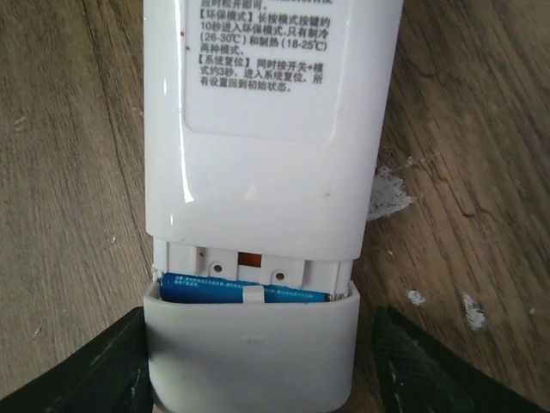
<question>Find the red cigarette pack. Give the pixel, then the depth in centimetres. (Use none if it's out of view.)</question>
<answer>none</answer>
